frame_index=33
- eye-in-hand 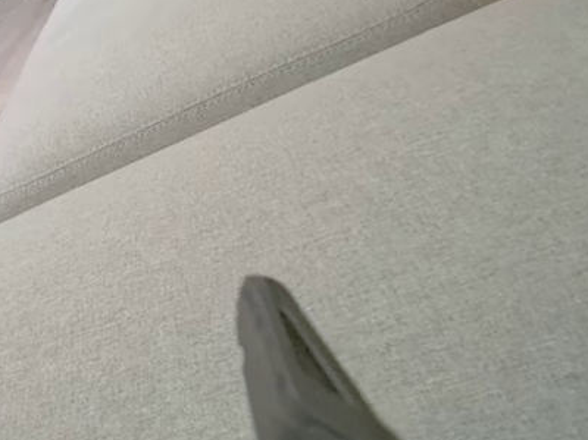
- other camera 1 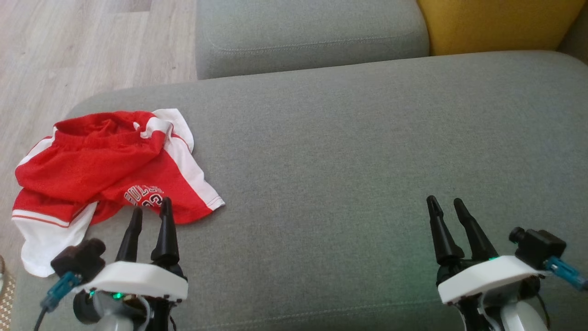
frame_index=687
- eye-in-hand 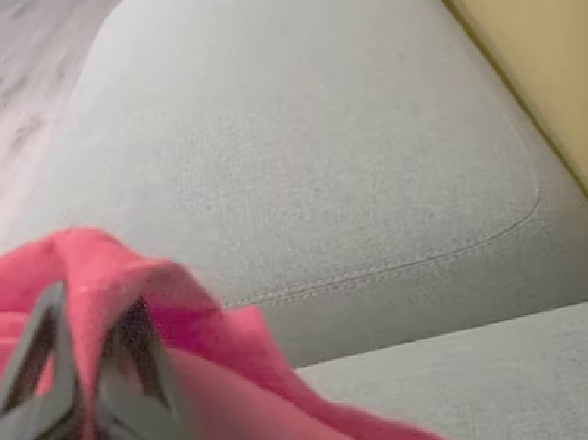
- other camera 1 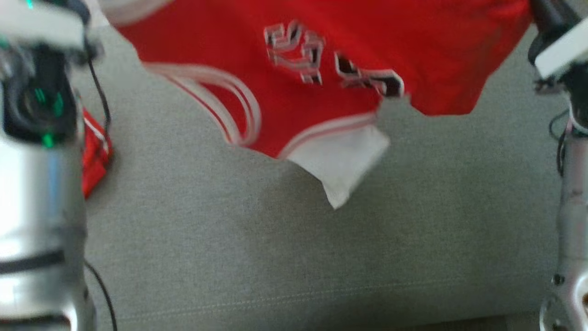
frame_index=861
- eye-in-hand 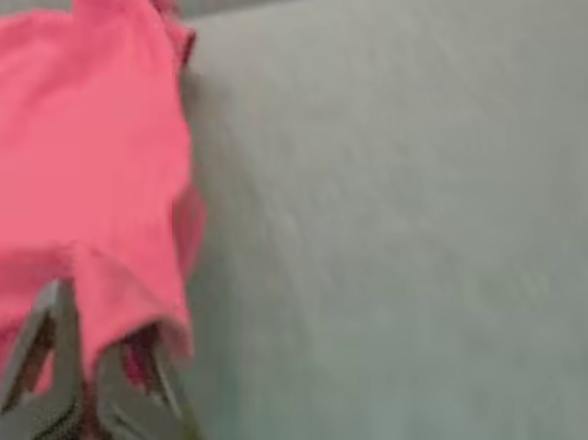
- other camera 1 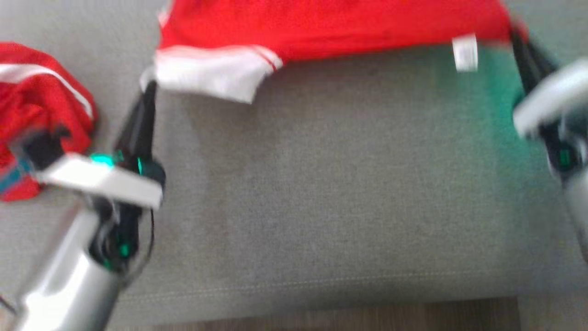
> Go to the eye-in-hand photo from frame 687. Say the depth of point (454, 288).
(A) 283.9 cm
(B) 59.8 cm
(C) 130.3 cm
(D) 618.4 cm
B
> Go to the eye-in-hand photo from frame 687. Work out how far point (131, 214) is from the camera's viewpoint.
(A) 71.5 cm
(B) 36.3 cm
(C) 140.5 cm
A
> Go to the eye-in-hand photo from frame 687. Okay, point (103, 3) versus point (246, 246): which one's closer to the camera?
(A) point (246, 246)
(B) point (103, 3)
A
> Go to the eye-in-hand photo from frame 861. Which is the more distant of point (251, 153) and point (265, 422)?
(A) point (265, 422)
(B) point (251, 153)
B
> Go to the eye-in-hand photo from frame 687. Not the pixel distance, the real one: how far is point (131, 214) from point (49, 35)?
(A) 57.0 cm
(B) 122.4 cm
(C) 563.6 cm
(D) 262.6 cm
D
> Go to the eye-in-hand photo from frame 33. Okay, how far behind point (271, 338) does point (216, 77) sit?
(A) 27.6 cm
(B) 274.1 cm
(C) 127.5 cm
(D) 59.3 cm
D
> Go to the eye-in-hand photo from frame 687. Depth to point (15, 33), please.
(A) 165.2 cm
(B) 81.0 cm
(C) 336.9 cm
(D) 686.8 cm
C
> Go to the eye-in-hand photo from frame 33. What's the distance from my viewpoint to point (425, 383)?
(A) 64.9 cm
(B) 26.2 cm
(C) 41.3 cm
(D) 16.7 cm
B
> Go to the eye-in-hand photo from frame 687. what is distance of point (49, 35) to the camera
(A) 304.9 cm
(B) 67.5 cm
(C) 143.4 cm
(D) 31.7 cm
A
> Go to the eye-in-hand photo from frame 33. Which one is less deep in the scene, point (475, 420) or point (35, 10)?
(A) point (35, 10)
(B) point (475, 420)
B
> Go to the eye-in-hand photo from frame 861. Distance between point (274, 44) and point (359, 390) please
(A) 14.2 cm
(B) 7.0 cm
A
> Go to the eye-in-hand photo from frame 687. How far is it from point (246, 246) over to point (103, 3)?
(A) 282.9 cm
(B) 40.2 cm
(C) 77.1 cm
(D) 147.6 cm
A
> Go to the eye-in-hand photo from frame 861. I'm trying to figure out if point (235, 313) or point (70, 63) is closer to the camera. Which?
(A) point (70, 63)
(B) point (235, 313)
B
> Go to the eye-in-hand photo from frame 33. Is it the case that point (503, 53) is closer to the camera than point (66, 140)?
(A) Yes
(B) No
A
